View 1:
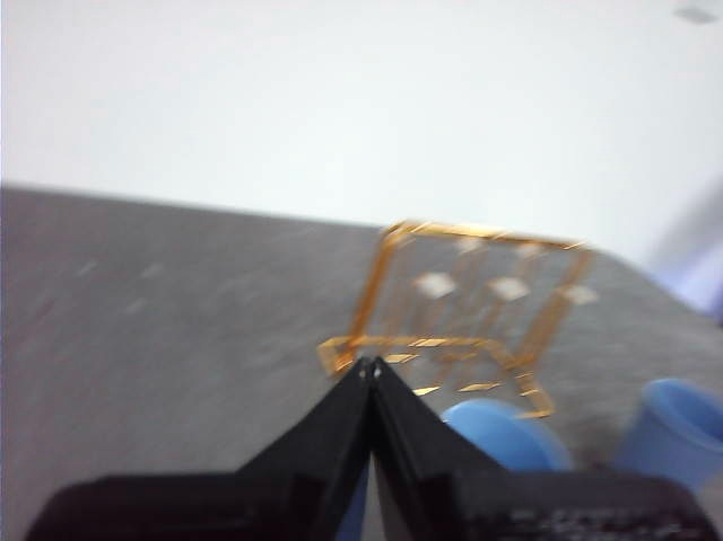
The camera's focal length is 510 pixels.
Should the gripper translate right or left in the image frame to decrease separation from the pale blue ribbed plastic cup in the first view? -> right
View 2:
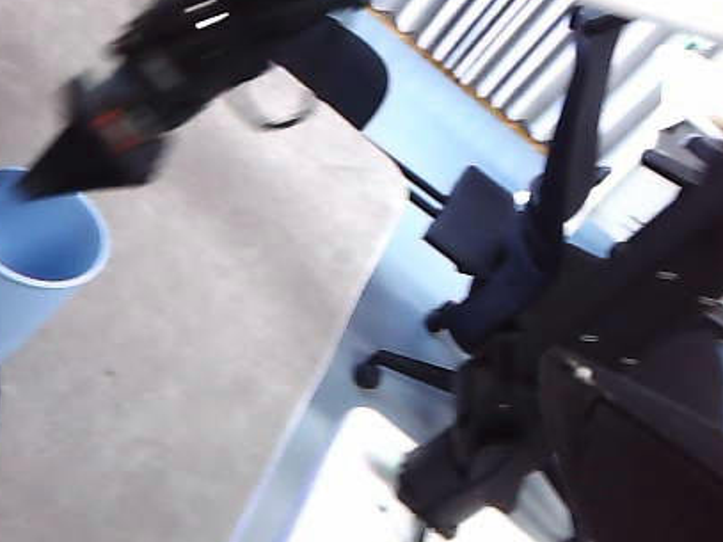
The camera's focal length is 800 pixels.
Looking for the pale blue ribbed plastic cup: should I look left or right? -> left
